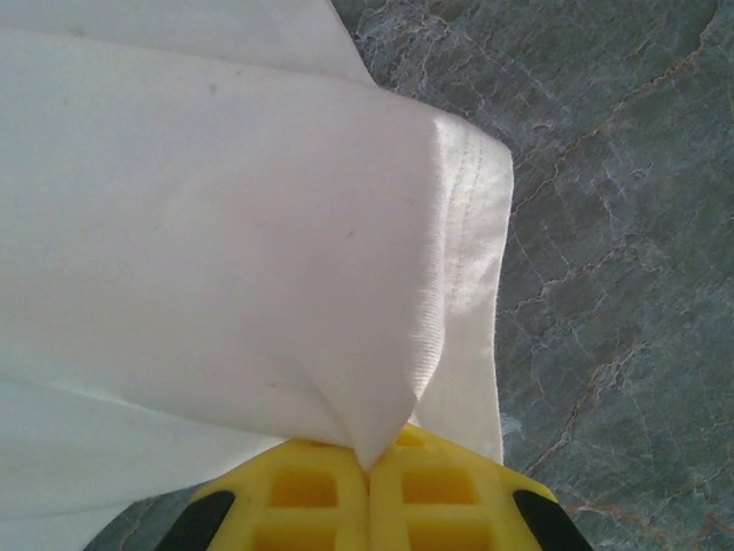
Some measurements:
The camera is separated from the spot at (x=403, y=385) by 3.6 inches.
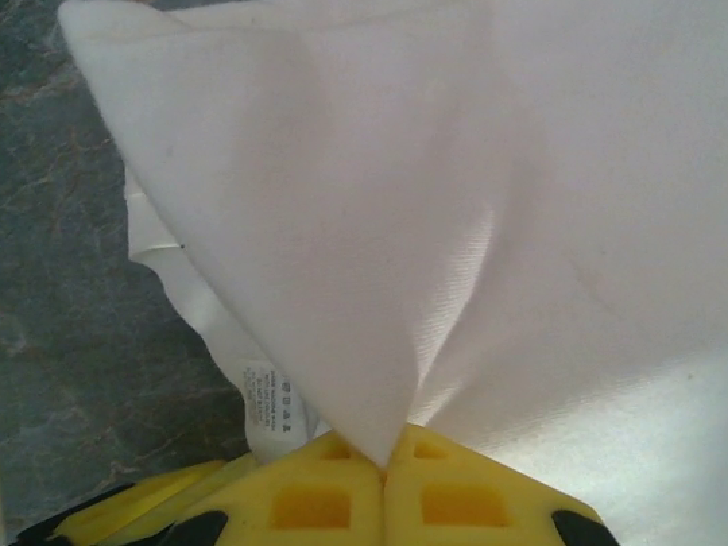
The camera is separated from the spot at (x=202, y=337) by 8.2 inches.
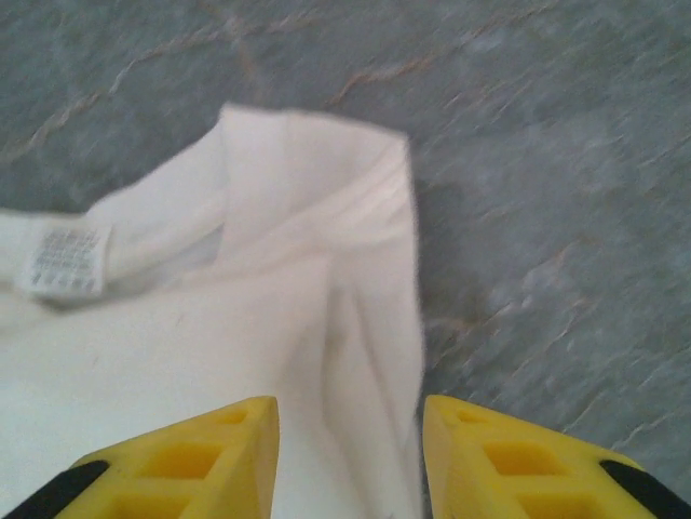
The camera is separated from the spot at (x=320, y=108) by 5.6 inches.
